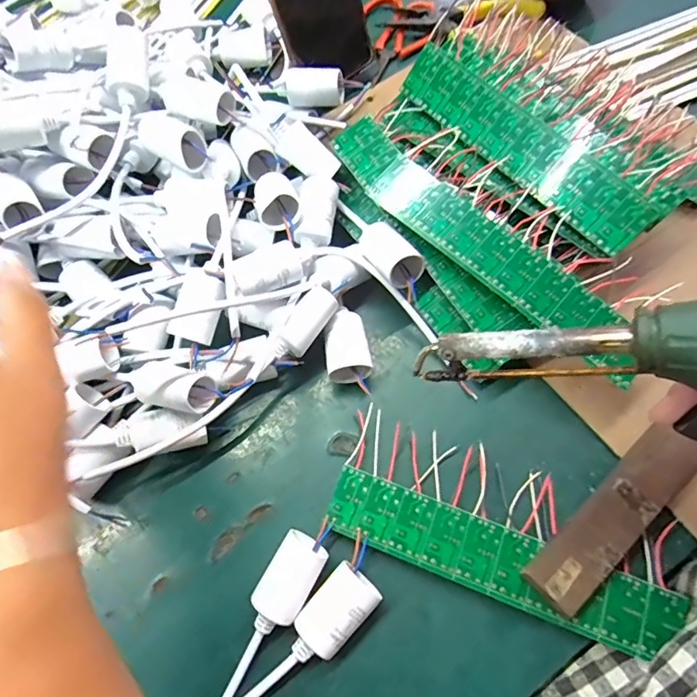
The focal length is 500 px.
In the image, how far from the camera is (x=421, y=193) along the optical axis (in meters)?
0.333

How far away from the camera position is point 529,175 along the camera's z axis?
34.1cm

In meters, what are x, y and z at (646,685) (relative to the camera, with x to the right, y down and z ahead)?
(0.136, 0.154, 0.227)

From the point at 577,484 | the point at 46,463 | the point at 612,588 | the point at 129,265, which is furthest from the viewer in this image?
the point at 129,265

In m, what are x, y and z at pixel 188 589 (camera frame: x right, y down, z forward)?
(-0.098, 0.147, 0.303)

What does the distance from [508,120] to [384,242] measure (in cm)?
12.0

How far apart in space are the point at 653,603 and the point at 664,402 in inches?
4.83

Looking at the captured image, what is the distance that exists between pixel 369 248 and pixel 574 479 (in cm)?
20.2

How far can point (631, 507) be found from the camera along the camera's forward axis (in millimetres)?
281

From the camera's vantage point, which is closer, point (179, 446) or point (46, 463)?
point (46, 463)

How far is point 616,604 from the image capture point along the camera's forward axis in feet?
0.904

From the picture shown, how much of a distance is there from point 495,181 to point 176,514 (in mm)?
316

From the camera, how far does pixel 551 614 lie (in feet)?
0.905

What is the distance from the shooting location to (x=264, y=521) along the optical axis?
0.316 metres

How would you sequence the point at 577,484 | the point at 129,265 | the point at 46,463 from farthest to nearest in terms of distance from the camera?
the point at 129,265
the point at 577,484
the point at 46,463

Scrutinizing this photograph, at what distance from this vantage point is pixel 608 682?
0.274 m

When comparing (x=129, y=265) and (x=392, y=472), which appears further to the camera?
(x=129, y=265)

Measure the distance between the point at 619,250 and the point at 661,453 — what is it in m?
0.127

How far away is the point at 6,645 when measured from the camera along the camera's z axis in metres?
0.163

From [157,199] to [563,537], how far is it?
1.132 ft

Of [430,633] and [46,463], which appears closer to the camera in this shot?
[46,463]

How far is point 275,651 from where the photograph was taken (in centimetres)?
27.8

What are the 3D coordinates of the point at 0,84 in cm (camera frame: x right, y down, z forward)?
(-26.4, -20.0, 37.6)
